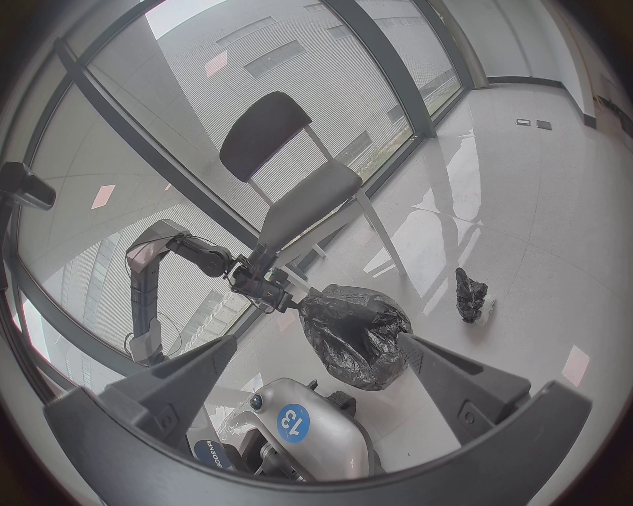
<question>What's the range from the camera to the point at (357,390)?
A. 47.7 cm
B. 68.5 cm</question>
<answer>A</answer>
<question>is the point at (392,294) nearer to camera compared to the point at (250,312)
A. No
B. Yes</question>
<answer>B</answer>
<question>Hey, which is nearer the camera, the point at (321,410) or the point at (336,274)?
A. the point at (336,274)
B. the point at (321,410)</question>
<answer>B</answer>
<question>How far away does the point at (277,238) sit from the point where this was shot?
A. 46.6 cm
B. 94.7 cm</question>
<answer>A</answer>
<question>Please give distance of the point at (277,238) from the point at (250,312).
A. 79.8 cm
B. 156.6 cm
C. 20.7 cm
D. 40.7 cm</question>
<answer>A</answer>
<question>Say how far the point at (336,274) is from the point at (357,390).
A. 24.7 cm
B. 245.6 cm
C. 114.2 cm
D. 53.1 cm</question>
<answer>D</answer>
